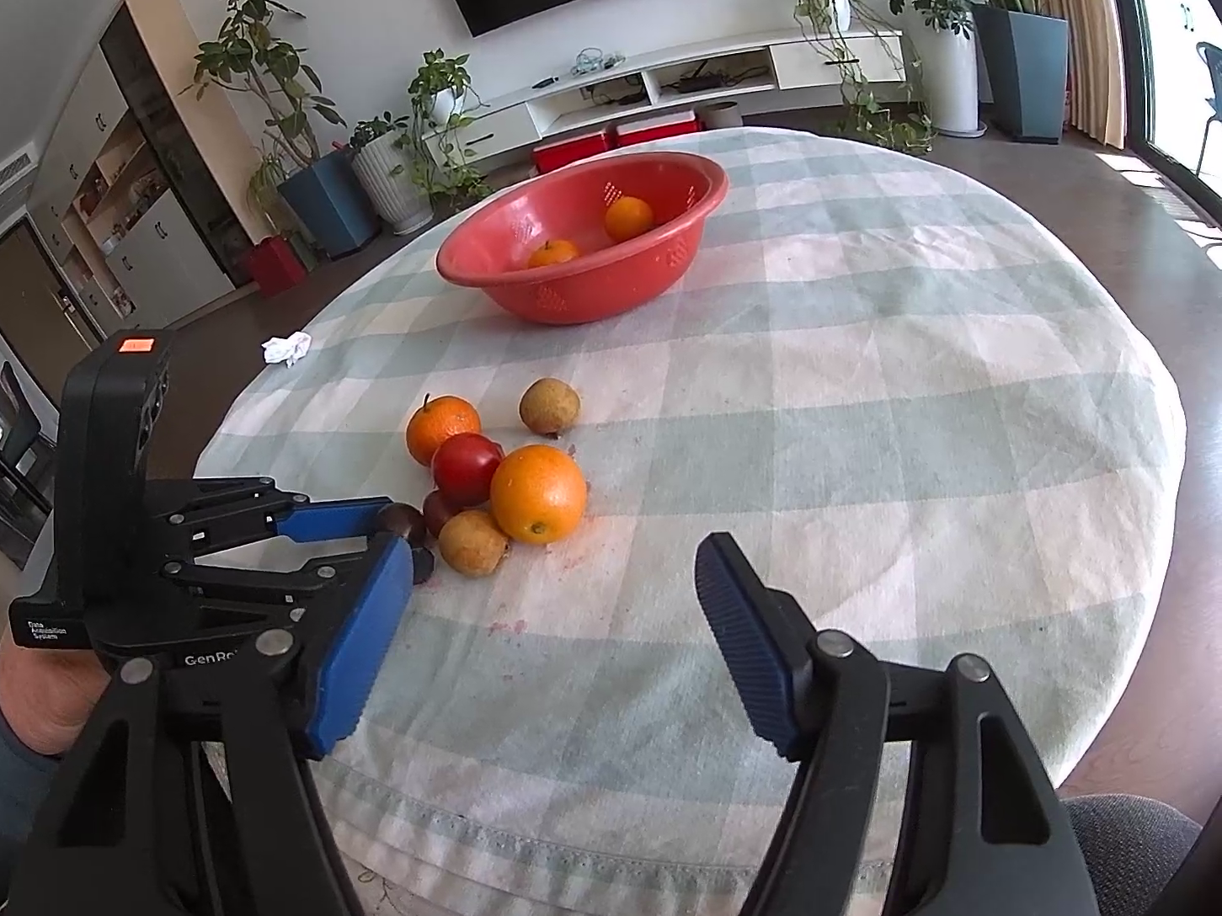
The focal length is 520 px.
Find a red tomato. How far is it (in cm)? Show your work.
Pixel: (466, 463)
Edge pixels: (451, 504), (476, 434)
Size in the image = sqrt((476 - 451)^2 + (504 - 434)^2) = 74 px
True size ≈ 3.1 cm
Depth = focal length * true size / size in the image = 520 * 3.1 / 74 = 21.8 cm
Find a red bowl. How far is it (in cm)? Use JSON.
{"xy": [489, 247], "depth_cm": 34.9}
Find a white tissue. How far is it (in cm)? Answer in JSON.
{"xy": [279, 349], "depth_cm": 42.6}
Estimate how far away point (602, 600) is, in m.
0.172
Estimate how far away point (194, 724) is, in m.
0.055
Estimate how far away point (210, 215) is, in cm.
259.0
